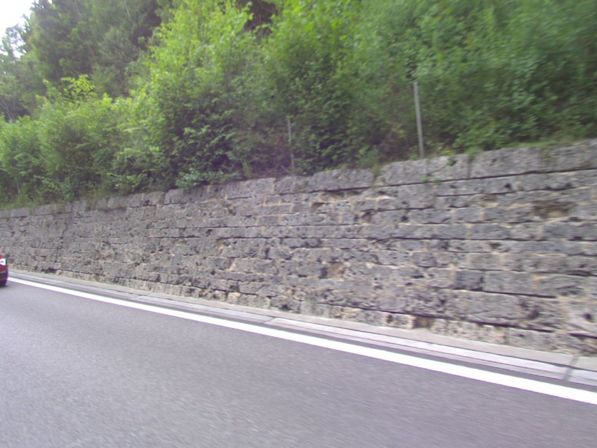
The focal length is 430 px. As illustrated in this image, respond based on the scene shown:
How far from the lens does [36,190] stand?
16.1 meters

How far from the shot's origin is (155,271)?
973 centimetres

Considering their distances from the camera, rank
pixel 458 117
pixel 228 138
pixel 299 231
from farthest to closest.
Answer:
pixel 228 138 > pixel 299 231 > pixel 458 117

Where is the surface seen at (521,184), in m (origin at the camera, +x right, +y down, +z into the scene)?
(2.75, -0.48, 5.41)

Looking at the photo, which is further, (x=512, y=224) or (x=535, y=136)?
(x=535, y=136)

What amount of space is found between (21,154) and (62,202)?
3810 mm

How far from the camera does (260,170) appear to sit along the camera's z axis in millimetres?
8725

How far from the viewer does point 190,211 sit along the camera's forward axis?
950cm

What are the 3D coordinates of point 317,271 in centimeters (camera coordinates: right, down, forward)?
(30, 74, 694)

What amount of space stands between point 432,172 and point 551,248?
1785mm

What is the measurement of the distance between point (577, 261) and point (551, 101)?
208cm

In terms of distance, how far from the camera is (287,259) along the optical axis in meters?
7.41

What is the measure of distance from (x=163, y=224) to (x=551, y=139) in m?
7.93

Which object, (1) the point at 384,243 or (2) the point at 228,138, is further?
(2) the point at 228,138

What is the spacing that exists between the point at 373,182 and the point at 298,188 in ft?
4.97

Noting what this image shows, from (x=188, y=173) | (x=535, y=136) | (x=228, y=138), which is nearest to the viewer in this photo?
(x=535, y=136)

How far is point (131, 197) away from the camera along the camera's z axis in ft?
37.0

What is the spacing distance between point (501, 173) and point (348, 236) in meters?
2.29

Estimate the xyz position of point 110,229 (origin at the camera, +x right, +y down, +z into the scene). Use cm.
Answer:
(-519, 15, 1162)

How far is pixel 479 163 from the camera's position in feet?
18.9

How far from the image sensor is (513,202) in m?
5.41

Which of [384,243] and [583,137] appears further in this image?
[384,243]

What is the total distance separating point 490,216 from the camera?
5603 mm
